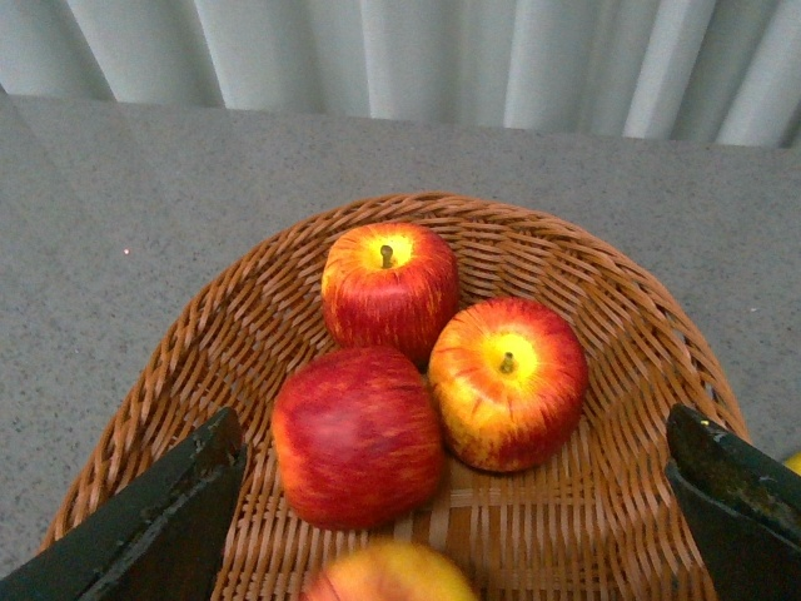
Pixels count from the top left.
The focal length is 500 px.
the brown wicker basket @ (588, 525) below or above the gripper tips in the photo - below
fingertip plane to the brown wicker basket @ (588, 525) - 59 millimeters
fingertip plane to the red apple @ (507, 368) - 81 millimeters
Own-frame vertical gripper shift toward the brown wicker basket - down
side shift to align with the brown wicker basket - 72 millimeters right
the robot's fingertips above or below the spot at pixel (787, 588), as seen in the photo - above
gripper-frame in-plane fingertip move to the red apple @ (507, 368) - 34 millimeters right / 50 millimeters down
